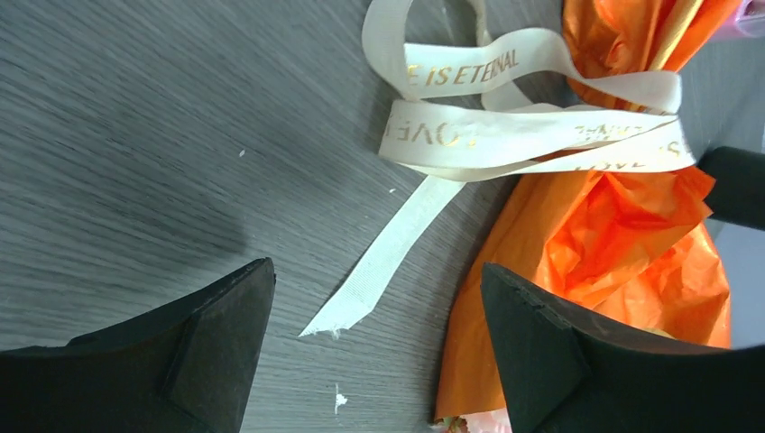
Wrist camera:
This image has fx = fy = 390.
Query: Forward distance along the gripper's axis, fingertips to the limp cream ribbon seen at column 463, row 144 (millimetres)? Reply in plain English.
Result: Still 44 mm.
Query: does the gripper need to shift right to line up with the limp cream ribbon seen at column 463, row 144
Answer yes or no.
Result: Yes.
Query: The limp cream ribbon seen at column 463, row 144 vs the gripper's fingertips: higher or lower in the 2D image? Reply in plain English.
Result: In the 2D image, the limp cream ribbon seen at column 463, row 144 appears higher than the gripper's fingertips.
